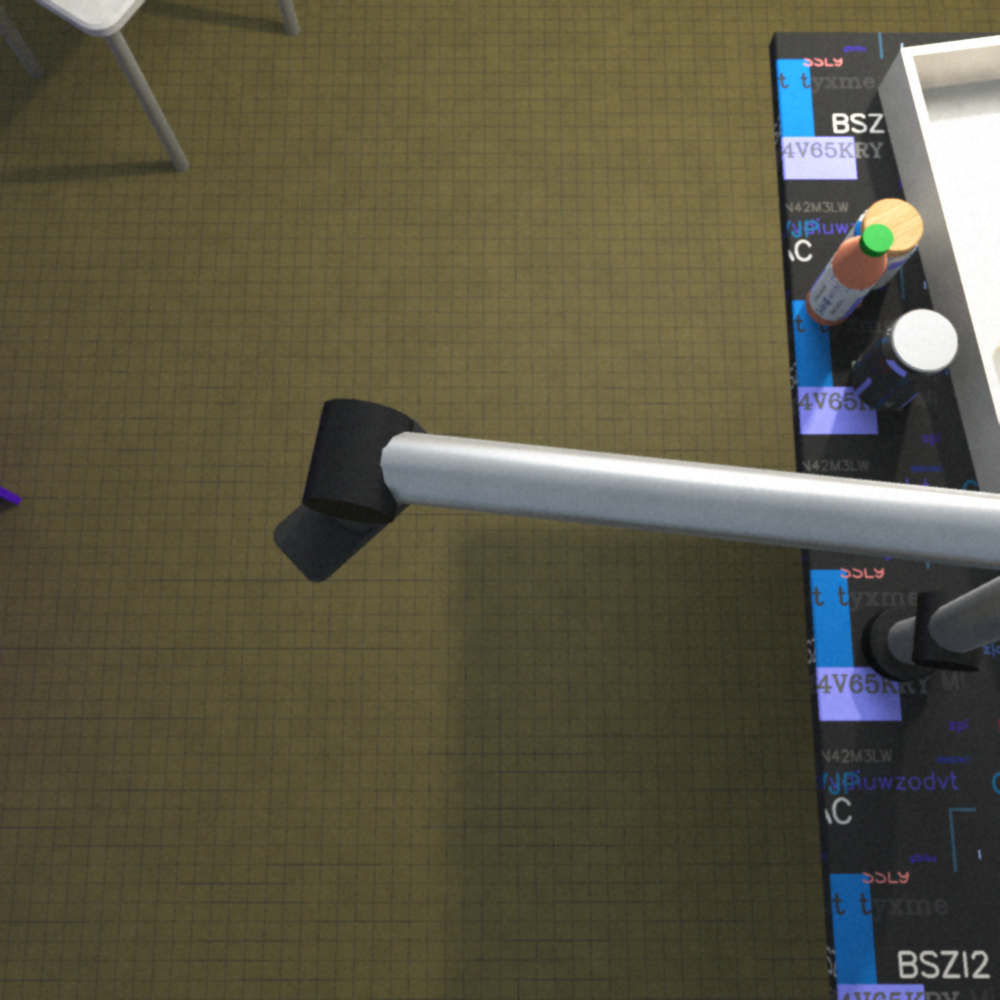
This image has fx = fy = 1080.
nearer of the surface at x=399, y=348 and the surface at x=973, y=346: surface at x=973, y=346
more remote of the surface at x=317, y=966 and the bottle seen at x=849, y=275: surface at x=317, y=966
depth of the jar seen at x=904, y=360 (feet): 3.5
camera range to the surface at x=961, y=395 (feet): 3.9
the surface at x=772, y=236 depth (feet): 7.1
camera-to-surface at x=237, y=484 distance (feet): 6.7
the surface at x=963, y=67 distance from viewpoint (feet): 4.1
